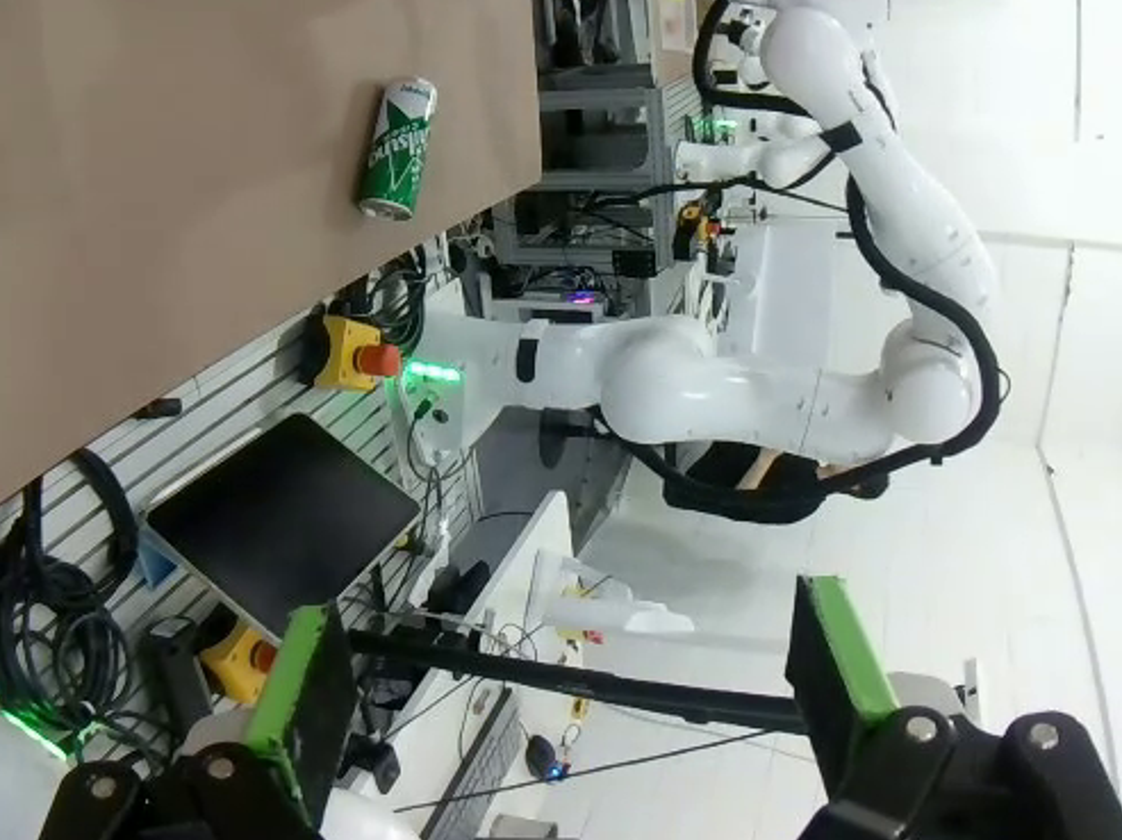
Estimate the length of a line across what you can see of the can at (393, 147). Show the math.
Physical span ~ 5.4 cm
Edges: (371, 143), (427, 154)
Span in pixels = sqrt((427 - 371)**2 + (154 - 143)**2) = 57 px
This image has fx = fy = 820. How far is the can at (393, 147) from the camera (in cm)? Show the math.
Distance from the camera = focal length * physical span / span in pixels = 820 * 5.4 / 57 = 77.7 cm
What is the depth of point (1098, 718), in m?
2.53
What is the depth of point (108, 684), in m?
0.61
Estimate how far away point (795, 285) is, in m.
2.83
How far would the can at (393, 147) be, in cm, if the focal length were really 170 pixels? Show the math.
Distance from the camera = focal length * physical span / span in pixels = 170 * 5.4 / 57 = 16.1 cm
